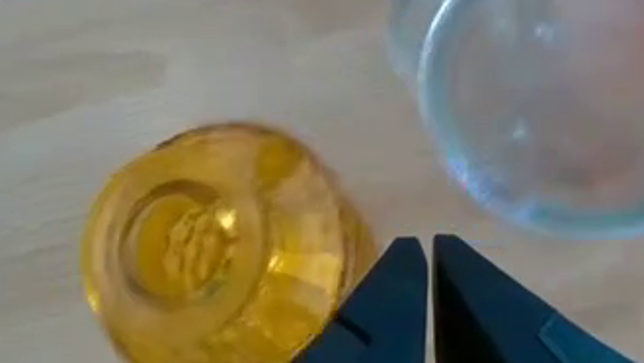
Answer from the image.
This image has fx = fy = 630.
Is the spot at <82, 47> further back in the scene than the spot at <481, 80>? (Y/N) Y
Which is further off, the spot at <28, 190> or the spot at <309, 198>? The spot at <28, 190>, by depth.
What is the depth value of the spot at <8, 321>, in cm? Somewhere near 26.9 centimeters.
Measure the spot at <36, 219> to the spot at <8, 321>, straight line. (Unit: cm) About 4.2 centimeters apart.
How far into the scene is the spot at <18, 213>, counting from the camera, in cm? I'd estimate 27.9 centimeters.
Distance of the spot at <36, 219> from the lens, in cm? I'd say 27.6 centimeters.
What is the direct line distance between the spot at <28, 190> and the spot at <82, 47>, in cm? roughly 6.7 centimeters
